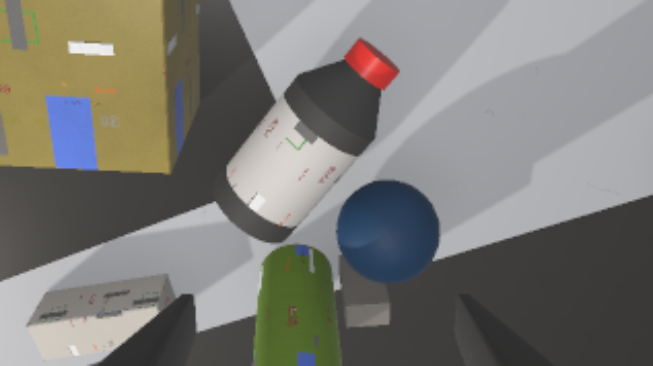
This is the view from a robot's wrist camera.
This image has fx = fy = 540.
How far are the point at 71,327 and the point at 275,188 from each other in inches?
7.4 in
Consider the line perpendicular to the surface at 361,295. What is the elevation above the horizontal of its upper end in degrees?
1°
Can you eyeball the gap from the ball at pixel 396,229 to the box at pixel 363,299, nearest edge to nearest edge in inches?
0.3 in
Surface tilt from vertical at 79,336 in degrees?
90°
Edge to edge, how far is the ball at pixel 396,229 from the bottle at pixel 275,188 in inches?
0.7 in
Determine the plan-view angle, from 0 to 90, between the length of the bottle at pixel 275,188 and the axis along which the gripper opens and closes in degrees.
52°
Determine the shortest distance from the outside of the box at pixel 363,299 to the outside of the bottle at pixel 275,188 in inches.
2.2 in
